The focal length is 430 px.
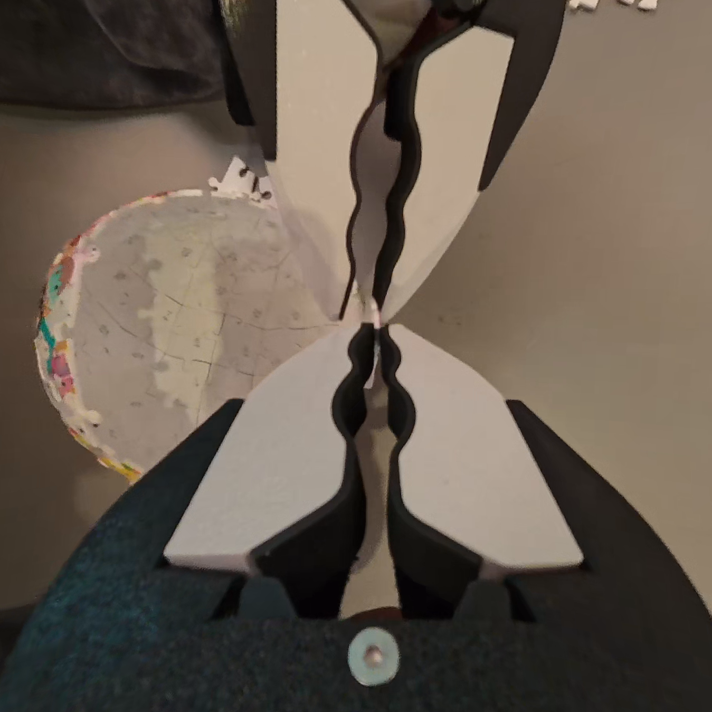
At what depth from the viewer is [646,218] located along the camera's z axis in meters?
0.25

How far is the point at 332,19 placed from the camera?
10.9cm

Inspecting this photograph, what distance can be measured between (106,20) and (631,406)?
337 millimetres

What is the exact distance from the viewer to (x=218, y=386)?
0.21 metres

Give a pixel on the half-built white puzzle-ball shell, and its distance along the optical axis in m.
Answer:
(180, 321), 0.182 m

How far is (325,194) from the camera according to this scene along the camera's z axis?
127mm

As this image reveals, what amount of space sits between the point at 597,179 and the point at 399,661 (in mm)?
286

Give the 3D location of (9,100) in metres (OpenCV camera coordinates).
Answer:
(-0.220, -0.163, 0.289)

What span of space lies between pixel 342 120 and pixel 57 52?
0.25 m

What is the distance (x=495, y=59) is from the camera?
120 millimetres

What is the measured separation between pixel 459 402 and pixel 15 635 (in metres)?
0.31

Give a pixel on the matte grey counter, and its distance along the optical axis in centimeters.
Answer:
[613,239], 24.7 centimeters

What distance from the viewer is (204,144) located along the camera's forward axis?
0.28m

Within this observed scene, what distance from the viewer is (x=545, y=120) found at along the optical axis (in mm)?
258

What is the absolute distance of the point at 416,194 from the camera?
13.2 centimetres

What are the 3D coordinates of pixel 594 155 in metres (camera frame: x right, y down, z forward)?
(0.147, -0.122, 0.253)
